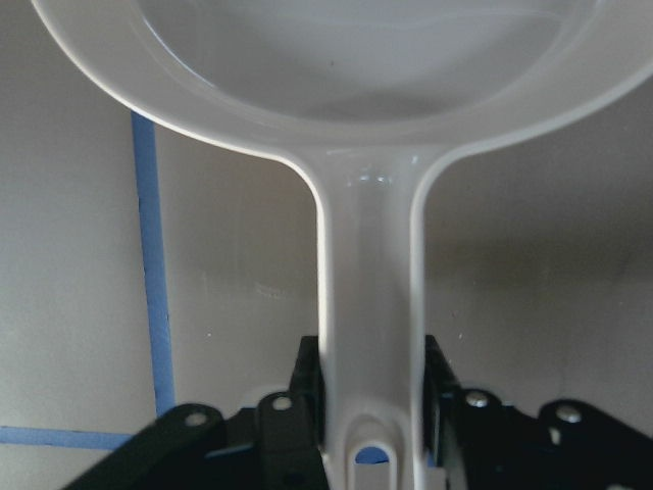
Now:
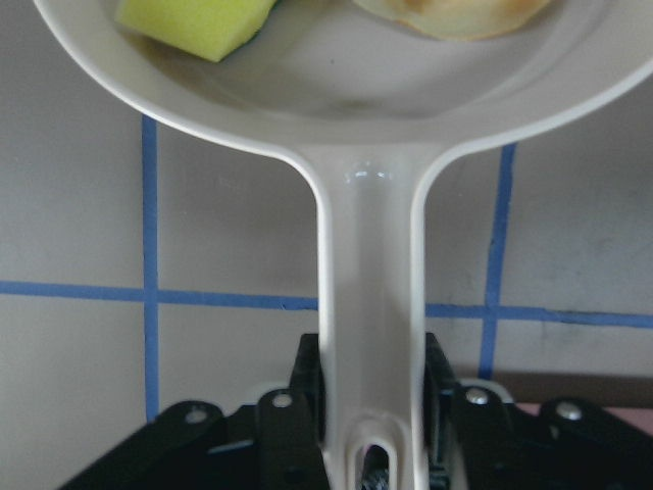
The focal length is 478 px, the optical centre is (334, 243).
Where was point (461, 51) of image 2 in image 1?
out of view
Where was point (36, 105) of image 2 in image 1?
out of view
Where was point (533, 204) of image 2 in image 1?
out of view
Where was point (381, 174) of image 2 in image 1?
moved
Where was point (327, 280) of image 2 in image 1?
moved
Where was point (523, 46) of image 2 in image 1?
out of view
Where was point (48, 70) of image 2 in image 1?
[0, 140]
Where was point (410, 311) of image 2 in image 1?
moved
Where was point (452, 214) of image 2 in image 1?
[609, 332]
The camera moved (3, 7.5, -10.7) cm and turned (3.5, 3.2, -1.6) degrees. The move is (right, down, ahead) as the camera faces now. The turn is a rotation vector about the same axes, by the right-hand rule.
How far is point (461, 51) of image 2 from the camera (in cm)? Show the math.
Same point in image 1: out of view, so can't triangulate
Estimated depth ≈ 18.7 cm
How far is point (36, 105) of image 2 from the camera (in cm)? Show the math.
Same point in image 1: out of view, so can't triangulate
Estimated depth ≈ 31.2 cm
